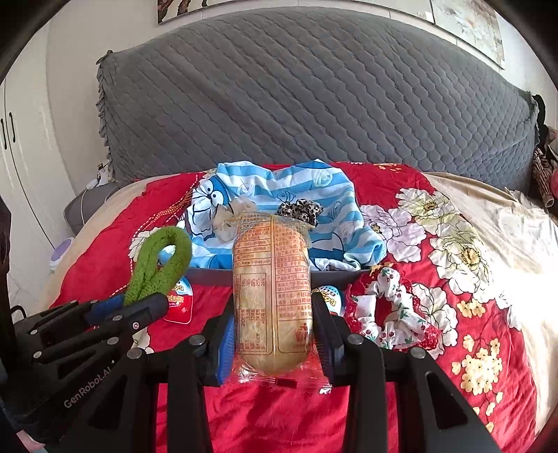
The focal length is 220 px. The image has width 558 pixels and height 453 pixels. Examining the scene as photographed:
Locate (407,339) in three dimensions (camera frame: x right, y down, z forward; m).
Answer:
(0.132, 0.098, 0.172)

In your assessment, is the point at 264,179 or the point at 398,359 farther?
the point at 264,179

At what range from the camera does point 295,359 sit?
0.278 ft

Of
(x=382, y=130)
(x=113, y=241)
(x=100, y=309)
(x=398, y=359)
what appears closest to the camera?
(x=398, y=359)

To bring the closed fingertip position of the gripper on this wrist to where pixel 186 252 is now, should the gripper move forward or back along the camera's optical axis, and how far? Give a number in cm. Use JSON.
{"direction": "forward", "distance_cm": 3.9}

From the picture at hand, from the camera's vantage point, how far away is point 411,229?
1.051 feet

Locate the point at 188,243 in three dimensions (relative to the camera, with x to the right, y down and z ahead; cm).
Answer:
(-7.6, 0.0, 17.4)

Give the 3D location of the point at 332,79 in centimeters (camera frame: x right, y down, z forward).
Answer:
(16.3, -48.3, 47.6)

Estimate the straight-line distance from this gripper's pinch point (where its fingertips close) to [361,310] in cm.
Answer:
12.7

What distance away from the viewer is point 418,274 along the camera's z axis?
9.76 inches

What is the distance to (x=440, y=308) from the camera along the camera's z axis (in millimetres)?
205

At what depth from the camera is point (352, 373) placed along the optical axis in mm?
63

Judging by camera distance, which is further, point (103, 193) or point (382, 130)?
point (103, 193)

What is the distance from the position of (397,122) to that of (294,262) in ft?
2.269

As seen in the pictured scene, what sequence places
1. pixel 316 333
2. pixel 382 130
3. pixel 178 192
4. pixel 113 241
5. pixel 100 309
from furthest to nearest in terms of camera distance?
pixel 382 130, pixel 178 192, pixel 113 241, pixel 100 309, pixel 316 333

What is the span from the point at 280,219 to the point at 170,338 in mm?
231

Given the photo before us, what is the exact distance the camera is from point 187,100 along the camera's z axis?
52.6 centimetres

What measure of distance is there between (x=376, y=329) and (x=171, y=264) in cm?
20.4

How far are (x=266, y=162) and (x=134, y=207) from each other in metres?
0.413

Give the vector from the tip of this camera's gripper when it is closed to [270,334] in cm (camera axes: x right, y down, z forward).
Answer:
(-0.4, 0.4, -3.9)

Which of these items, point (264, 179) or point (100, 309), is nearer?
point (100, 309)

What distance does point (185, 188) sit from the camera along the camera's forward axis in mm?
511

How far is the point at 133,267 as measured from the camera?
322 millimetres

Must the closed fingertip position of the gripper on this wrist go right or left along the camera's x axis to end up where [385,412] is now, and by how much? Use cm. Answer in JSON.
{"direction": "right", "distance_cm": 2.9}

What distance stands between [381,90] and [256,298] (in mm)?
705

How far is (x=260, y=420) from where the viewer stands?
15.6 cm

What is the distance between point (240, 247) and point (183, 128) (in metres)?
0.668
